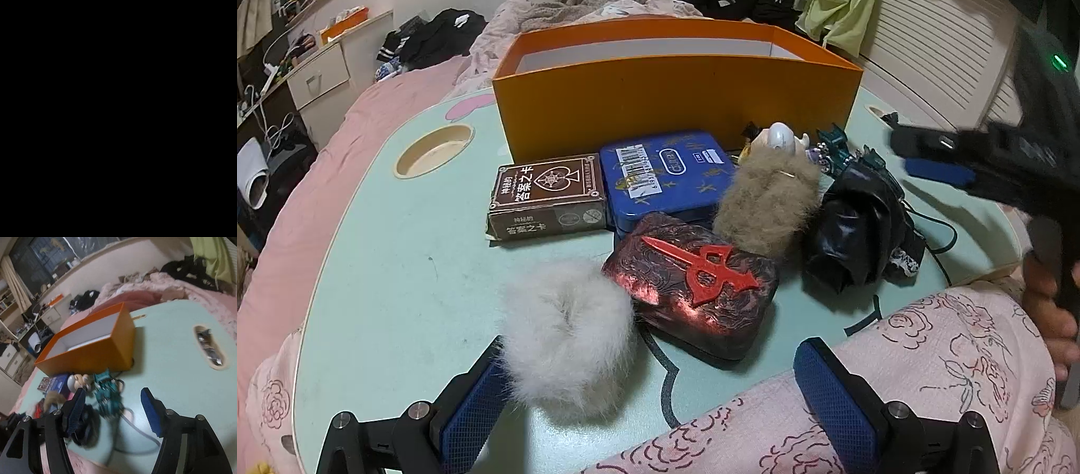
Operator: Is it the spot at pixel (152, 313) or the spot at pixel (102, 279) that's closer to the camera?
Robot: spot at pixel (152, 313)
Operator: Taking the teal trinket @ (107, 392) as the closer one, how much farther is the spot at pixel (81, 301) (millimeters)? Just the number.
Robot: 1130
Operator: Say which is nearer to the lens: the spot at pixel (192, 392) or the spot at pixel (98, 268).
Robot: spot at pixel (192, 392)
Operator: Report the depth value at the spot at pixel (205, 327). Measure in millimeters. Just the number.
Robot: 162
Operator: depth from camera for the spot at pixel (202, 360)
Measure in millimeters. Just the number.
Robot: 129
